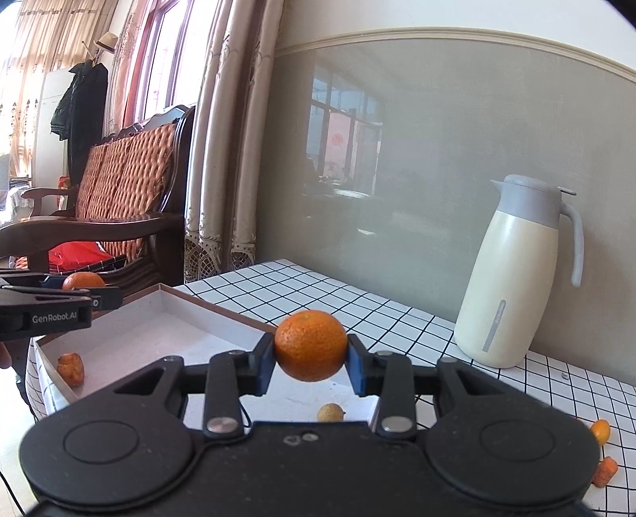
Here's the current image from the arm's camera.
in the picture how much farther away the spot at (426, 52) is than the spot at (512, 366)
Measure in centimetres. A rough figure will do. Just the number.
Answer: 8
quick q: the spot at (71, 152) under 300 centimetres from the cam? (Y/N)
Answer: Y
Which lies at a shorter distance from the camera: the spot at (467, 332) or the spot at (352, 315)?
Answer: spot at (467, 332)
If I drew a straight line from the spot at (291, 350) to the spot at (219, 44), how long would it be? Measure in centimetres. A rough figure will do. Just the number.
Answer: 78
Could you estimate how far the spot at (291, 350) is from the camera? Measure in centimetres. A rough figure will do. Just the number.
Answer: 12
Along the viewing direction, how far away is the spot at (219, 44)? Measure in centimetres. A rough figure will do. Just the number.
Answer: 56
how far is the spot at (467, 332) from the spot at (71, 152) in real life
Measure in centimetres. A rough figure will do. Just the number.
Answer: 240
